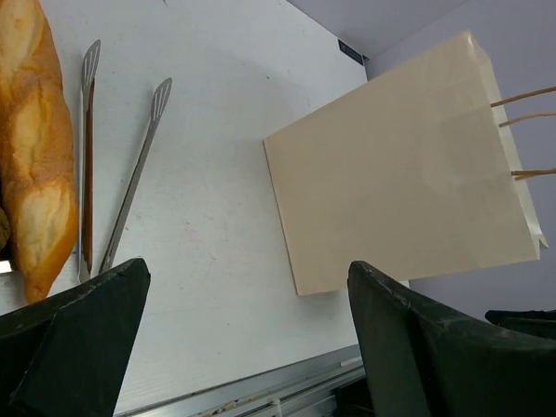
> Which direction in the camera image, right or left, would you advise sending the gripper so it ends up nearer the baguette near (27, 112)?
left
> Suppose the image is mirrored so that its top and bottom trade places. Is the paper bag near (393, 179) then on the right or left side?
right
